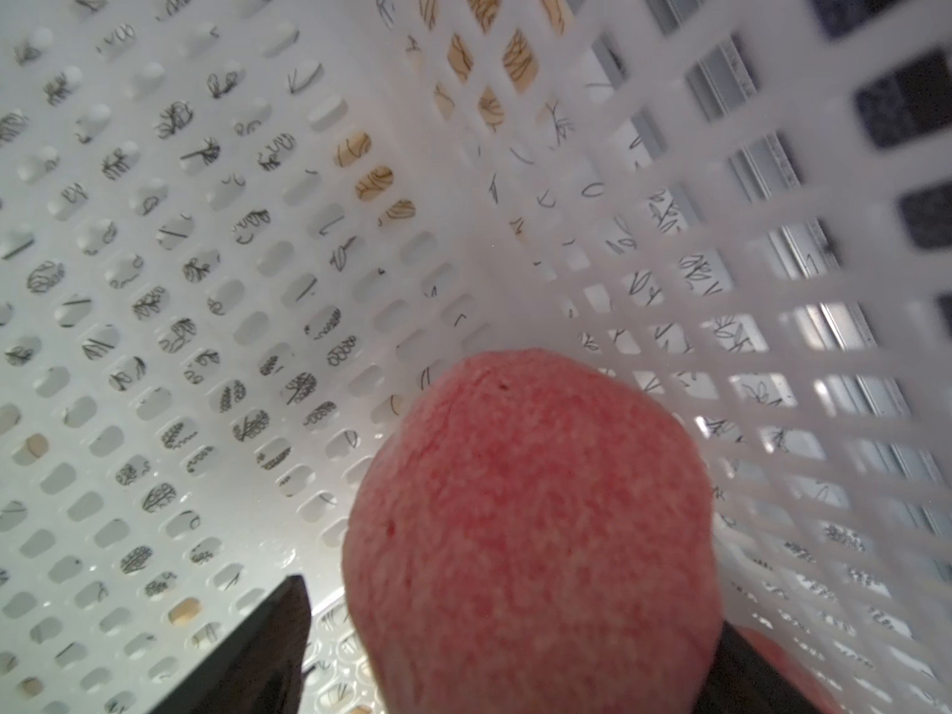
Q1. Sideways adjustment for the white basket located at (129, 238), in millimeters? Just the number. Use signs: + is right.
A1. -90

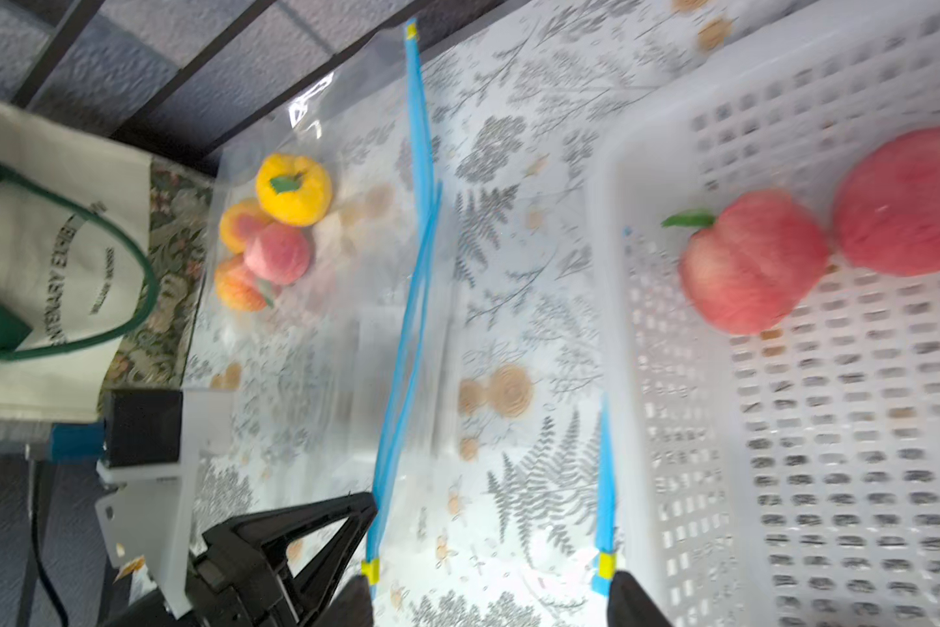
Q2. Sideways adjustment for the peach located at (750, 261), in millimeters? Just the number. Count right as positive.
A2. 127

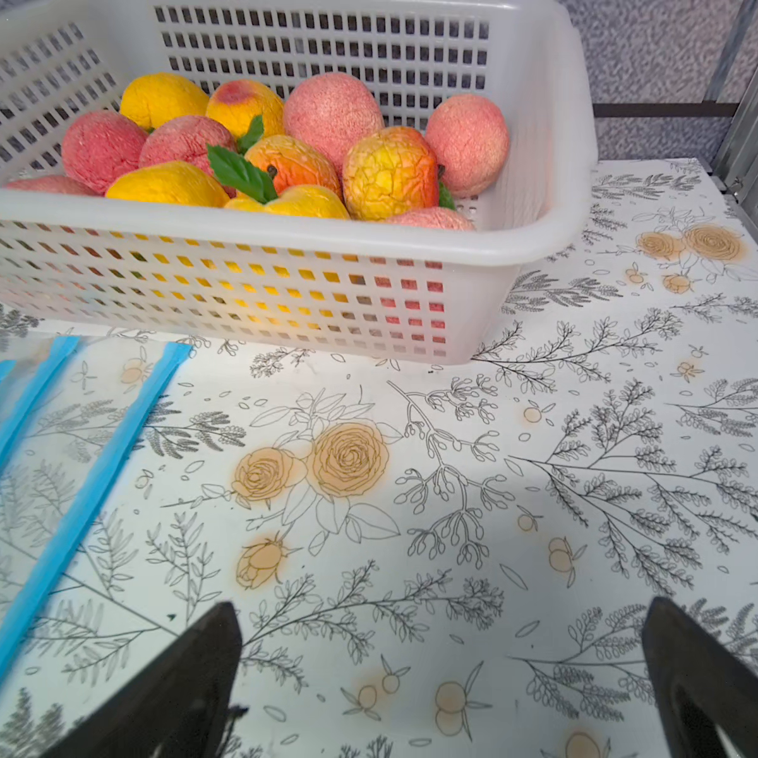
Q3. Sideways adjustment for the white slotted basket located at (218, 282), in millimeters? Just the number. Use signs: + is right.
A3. -102

